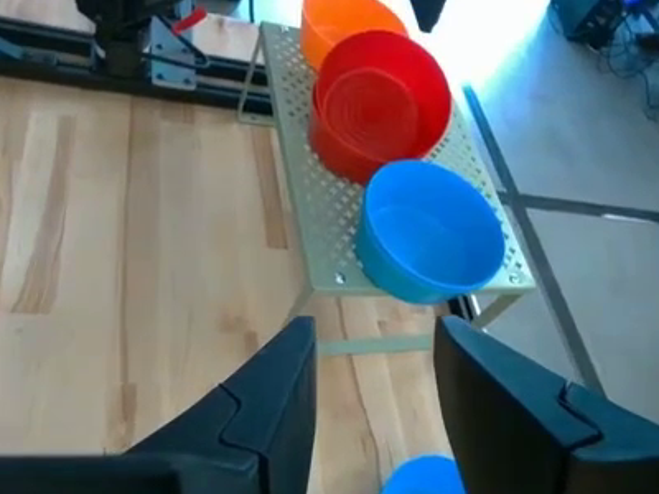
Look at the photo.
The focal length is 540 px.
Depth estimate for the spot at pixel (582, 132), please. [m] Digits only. 2.79
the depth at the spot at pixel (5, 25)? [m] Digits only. 0.59
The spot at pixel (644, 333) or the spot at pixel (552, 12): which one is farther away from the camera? spot at pixel (552, 12)
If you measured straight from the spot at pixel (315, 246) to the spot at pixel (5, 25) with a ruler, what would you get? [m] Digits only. 0.45
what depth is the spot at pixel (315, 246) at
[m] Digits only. 0.42
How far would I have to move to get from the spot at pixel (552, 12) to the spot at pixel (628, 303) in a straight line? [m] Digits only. 2.29
